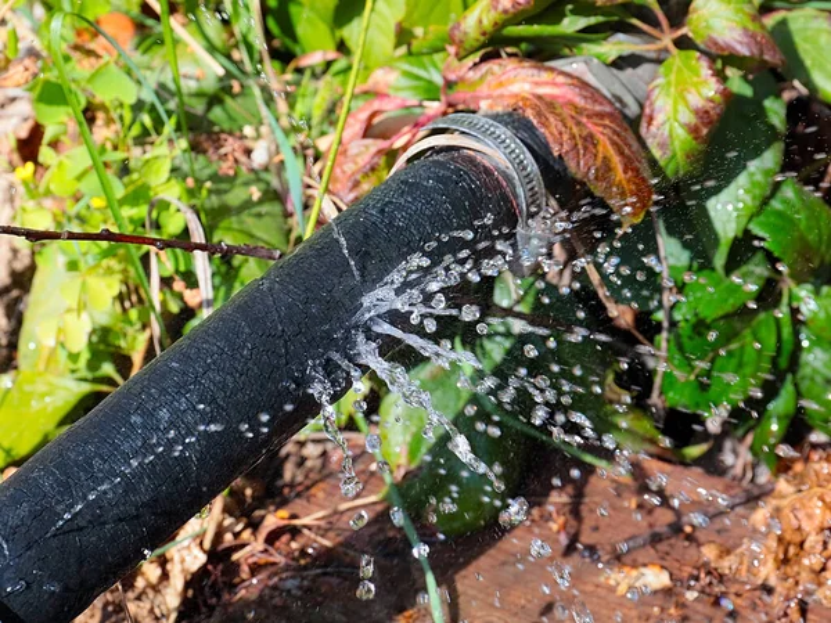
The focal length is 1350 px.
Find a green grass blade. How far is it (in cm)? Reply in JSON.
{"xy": [96, 158], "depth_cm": 39.8}
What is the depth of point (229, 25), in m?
0.522
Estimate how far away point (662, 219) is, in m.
0.439
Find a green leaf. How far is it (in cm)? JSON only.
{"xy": [738, 164], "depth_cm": 43.2}
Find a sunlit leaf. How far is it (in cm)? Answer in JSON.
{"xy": [565, 126], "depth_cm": 39.2}
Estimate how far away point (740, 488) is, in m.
0.466
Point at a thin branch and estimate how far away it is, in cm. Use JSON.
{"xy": [665, 324], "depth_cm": 44.9}
